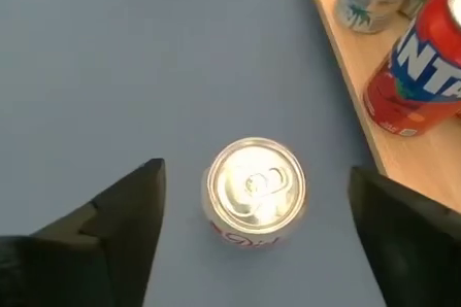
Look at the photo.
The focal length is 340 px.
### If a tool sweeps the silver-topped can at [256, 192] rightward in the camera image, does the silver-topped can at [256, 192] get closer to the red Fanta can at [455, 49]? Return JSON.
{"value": "yes"}

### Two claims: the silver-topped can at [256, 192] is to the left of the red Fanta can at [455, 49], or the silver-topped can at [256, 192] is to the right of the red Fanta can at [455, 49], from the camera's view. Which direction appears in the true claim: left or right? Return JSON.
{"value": "left"}

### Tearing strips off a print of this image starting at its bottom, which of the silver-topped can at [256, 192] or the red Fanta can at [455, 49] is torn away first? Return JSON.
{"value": "the silver-topped can"}

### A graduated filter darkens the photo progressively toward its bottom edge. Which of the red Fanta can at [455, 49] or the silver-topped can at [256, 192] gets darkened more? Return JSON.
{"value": "the silver-topped can"}

